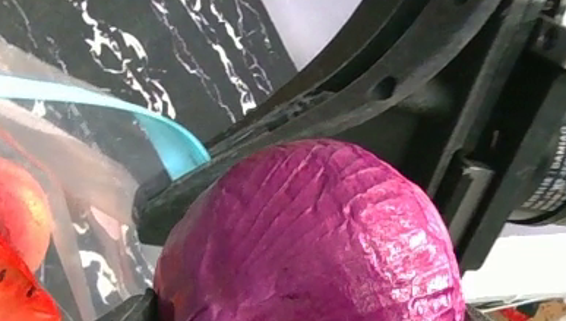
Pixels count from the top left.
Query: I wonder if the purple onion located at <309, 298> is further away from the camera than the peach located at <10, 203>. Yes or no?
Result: no
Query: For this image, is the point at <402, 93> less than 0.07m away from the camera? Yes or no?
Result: no
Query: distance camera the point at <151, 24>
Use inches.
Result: 21.8
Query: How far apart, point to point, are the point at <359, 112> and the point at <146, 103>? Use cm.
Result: 37.5
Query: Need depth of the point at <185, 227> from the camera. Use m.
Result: 0.136
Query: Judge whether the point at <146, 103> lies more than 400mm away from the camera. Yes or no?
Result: yes
